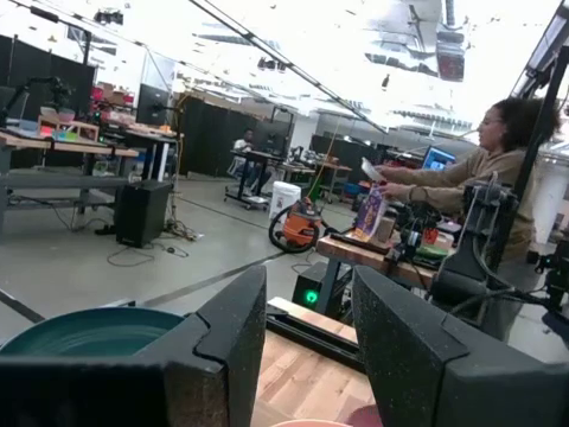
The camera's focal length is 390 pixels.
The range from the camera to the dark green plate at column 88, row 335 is 0.34 m.
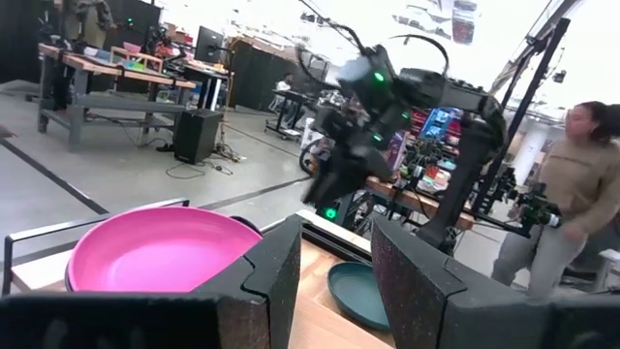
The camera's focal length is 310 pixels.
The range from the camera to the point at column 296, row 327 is 0.34 m.
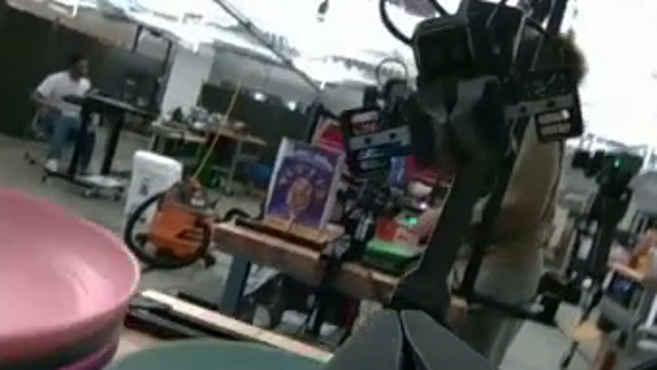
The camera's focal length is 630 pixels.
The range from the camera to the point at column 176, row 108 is 5.74 m.
